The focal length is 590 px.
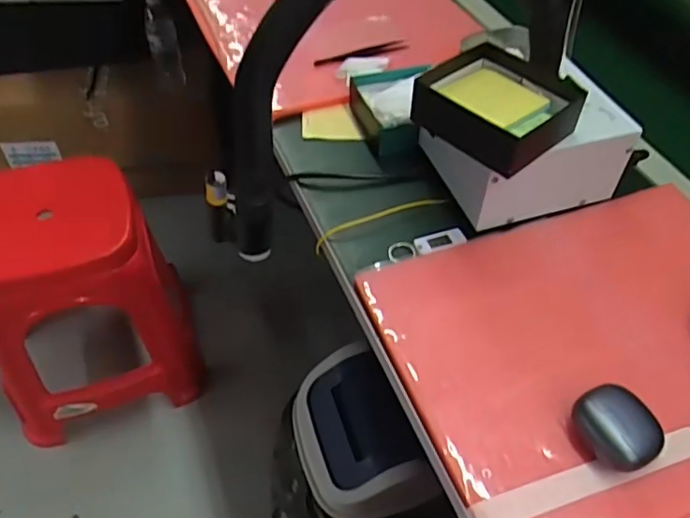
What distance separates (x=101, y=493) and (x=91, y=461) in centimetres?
6.5

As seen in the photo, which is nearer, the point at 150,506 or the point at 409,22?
the point at 409,22

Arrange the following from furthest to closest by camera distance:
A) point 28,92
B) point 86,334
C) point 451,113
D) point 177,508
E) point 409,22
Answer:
point 28,92
point 86,334
point 177,508
point 409,22
point 451,113

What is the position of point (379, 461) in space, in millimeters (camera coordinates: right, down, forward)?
(48, 277, 803)

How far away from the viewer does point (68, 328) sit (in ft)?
4.214

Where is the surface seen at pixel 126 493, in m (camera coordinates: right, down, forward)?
(-0.413, 0.443, 1.141)

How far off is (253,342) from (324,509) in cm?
59.2

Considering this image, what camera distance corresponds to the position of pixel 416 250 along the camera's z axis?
52.4cm

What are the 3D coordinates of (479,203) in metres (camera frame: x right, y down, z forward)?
(0.118, -0.049, 0.505)

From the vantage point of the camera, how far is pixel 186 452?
1.147m

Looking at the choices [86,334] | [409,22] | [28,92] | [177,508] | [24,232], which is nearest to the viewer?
[409,22]

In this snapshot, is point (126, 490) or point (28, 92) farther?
point (28, 92)

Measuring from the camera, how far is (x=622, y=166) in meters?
0.527

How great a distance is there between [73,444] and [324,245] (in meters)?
0.898

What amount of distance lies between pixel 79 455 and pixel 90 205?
0.499 metres

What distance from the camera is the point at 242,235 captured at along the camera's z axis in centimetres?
51.3

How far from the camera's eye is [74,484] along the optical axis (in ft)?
3.746

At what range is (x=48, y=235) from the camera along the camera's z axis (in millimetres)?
982

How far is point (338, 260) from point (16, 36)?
4.383 feet

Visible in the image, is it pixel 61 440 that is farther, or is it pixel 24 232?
pixel 61 440

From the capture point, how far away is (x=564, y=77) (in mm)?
516

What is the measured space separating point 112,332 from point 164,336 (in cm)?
23.8

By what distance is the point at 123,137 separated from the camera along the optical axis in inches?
56.77
